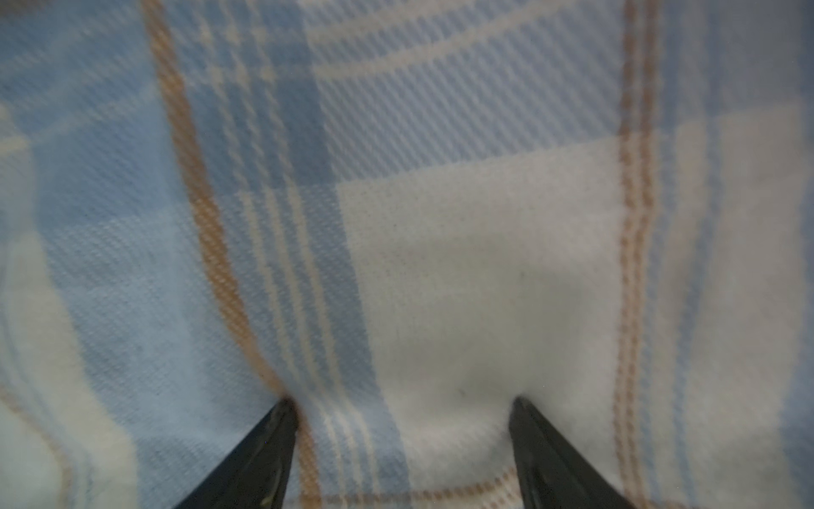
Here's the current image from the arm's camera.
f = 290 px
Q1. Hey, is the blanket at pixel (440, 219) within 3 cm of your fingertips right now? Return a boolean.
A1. false

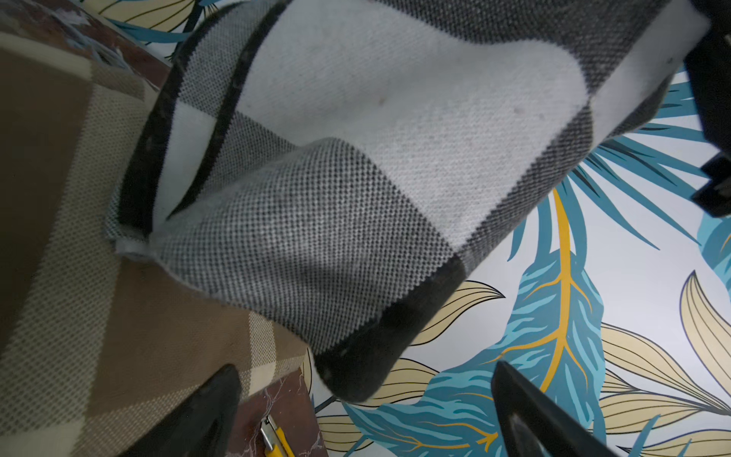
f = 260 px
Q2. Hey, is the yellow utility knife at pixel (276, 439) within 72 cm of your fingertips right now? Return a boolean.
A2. true

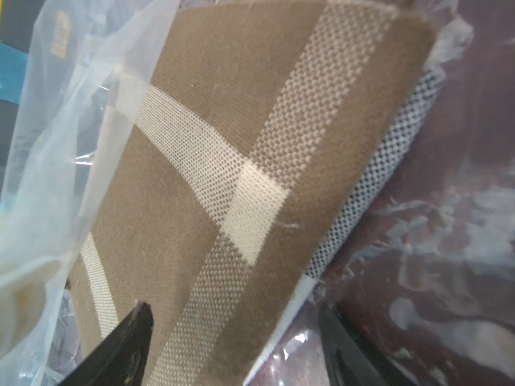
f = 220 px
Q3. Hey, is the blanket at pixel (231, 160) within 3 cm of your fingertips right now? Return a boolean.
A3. false

